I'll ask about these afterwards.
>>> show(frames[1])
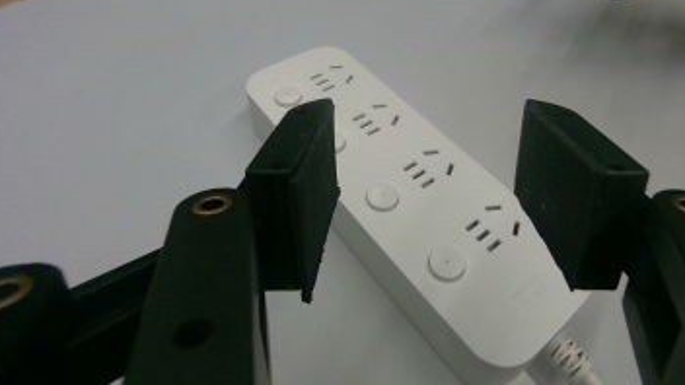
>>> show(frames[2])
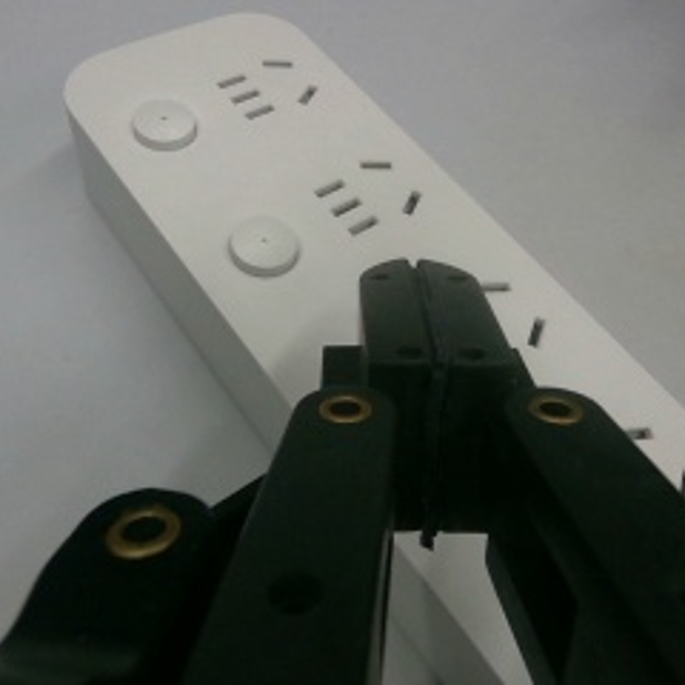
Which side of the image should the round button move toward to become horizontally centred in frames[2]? Right.
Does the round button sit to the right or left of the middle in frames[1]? Right.
